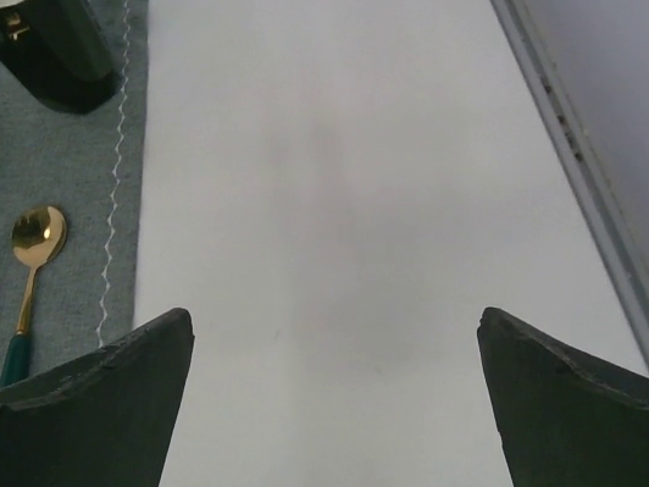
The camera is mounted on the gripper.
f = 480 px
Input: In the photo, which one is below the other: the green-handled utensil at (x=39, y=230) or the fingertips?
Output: In the photo, the fingertips are below the green-handled utensil at (x=39, y=230).
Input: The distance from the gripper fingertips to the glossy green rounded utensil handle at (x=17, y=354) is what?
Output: Around 27.2 centimetres, I'd say.
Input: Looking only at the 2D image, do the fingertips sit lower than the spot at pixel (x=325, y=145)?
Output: Yes.
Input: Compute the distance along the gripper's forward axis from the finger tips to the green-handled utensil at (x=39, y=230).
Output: Close to 15.6 centimetres.
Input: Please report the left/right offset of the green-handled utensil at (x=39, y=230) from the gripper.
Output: About 21.7 centimetres left, I think.
